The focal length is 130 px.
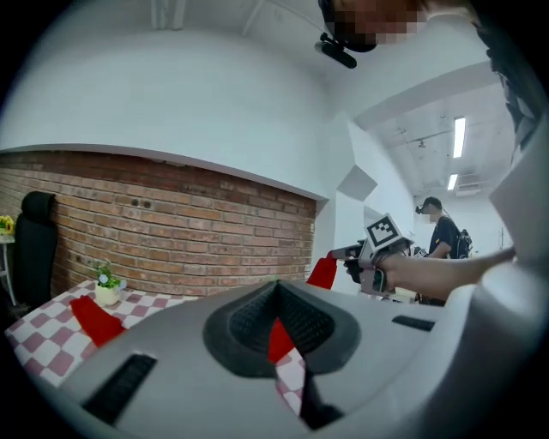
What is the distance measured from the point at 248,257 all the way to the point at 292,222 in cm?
37.3

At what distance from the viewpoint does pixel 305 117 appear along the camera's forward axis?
0.844 metres

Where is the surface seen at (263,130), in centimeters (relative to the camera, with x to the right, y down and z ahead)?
(-6.3, -50.7, 65.9)

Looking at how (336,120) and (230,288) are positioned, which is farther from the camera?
(336,120)

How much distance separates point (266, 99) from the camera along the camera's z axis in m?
0.678

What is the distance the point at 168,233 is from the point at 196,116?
0.596m

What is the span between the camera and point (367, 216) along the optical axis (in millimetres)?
1420

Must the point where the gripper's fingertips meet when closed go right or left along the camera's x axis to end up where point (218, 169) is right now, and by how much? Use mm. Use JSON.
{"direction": "left", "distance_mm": 285}

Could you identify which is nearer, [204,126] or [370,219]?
[204,126]

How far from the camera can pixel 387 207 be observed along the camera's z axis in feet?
4.932

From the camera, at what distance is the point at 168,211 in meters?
0.537

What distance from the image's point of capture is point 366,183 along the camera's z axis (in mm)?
864

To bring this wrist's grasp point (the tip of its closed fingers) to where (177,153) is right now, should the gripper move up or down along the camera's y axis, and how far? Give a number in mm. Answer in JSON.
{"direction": "up", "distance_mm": 335}

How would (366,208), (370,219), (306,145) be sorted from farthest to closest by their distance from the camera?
(370,219) → (366,208) → (306,145)

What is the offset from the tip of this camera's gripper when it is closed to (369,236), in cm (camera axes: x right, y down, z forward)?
(19.4, -1.6, 13.1)

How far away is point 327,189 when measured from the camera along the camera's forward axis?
0.883 m

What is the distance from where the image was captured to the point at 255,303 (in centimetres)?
7.4

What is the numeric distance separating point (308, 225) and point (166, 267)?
923 mm

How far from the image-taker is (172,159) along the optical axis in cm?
48.2

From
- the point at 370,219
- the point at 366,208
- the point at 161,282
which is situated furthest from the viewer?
the point at 370,219

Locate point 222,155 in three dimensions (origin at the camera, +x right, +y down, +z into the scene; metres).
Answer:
(-0.243, -0.296, 0.547)

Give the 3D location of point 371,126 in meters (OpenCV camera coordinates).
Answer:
(0.861, -0.824, 0.844)

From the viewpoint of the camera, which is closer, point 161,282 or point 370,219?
point 161,282

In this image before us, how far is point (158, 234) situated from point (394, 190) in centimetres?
307.4

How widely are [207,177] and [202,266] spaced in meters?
0.468

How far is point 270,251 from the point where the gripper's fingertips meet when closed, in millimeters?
702

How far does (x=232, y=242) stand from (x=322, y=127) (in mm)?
1145
